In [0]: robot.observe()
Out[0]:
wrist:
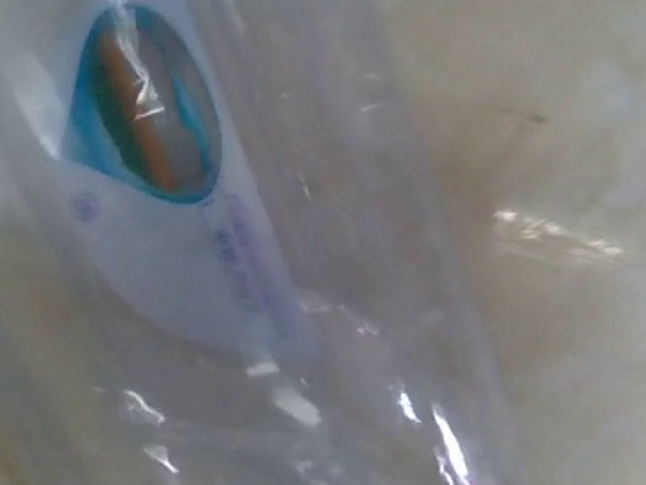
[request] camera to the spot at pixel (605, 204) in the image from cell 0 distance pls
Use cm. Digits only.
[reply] 12.1
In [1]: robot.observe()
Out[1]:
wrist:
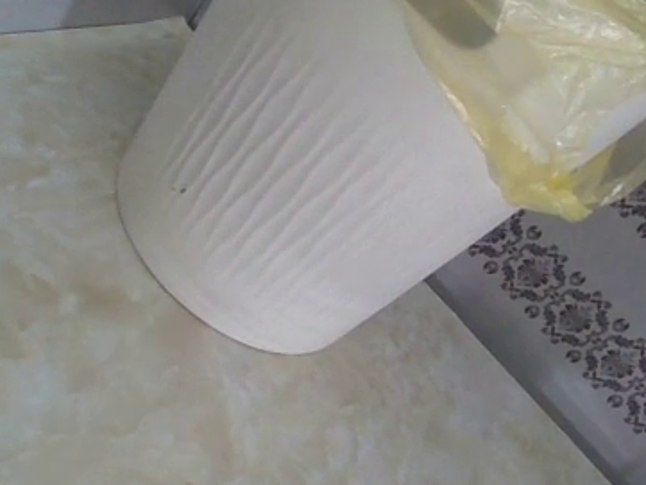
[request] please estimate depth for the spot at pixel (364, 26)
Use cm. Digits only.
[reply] 33.9
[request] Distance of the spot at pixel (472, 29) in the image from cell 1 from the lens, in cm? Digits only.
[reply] 31.3
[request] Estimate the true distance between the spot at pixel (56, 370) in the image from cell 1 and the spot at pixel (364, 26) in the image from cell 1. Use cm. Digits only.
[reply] 24.1
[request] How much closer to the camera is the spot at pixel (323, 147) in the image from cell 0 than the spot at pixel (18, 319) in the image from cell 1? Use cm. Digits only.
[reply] 27.0
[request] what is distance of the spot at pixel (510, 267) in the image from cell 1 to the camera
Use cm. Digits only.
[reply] 70.9
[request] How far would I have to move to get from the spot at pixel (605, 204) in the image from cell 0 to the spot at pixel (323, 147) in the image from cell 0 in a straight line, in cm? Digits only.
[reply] 5.0
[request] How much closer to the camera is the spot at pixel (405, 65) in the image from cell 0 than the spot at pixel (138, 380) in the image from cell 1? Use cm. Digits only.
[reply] 29.7
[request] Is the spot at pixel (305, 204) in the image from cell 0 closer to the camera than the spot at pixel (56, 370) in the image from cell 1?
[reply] yes
